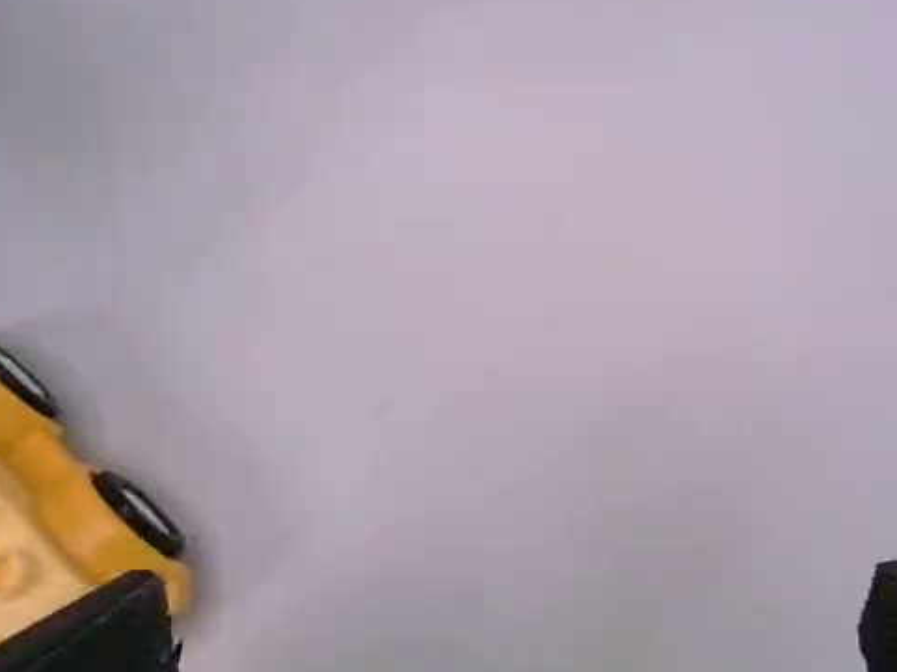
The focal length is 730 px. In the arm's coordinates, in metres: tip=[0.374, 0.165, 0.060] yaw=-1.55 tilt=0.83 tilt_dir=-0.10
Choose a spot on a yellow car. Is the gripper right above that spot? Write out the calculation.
Yellow car: at (26, 527)
Spot straight below the gripper: (474, 614)
Error right in the image ~ -0.093 m
Error up in the image ~ 0.016 m
Image right, in the arm's axes = (cos(yaw), sin(yaw)) = (cos(-1.55), sin(-1.55)) = (0.021, -1.000)
Image up, in the arm's axes = (-sin(yaw), cos(yaw)) = (1.000, 0.021)
Move = error right * image right + error up * image up = -0.093 * (0.021, -1.000) + 0.016 * (1.000, 0.021) = (0.014, 0.093) m
New position = tip + move = (0.374, 0.165) + (0.014, 0.093) = (0.388, 0.258) m
Distance to move = sqrt(0.014**2 + 0.093**2) = 0.094 m
Lined up (within 0.02 m)? 0.094 >= 0.02, so no
